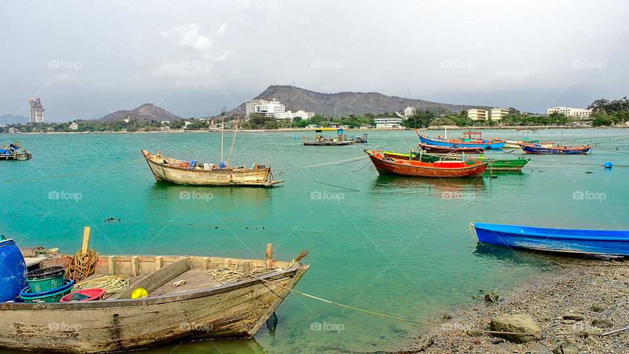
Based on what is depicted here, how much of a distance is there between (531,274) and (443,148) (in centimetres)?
3505

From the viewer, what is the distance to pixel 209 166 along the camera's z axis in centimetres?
2375

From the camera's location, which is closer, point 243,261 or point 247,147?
point 243,261

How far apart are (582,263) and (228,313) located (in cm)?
915

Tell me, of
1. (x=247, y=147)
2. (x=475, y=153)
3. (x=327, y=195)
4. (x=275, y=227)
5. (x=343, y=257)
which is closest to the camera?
(x=343, y=257)

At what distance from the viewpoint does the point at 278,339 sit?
7.56m

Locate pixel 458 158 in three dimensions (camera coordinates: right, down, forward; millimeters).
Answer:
(10149, -1312, 30422)

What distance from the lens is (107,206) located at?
19641 millimetres

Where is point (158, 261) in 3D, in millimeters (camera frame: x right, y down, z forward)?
(-2883, 1572, 8023)

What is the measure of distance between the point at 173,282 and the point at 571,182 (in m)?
25.4

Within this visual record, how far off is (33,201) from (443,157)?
78.7 feet

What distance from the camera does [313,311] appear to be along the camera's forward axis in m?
8.68

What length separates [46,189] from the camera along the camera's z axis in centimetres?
2472

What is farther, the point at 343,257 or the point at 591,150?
the point at 591,150

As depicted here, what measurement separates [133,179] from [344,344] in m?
24.1

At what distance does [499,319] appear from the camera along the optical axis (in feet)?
23.6

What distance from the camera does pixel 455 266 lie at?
11086 millimetres

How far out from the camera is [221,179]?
2305cm

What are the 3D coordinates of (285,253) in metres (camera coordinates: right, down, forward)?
(-0.84, 2.20, 12.47)

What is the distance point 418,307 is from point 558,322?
2.46m

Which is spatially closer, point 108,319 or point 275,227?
point 108,319

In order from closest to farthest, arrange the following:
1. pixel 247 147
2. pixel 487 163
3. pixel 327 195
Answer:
pixel 327 195 → pixel 487 163 → pixel 247 147

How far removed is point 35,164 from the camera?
1587 inches
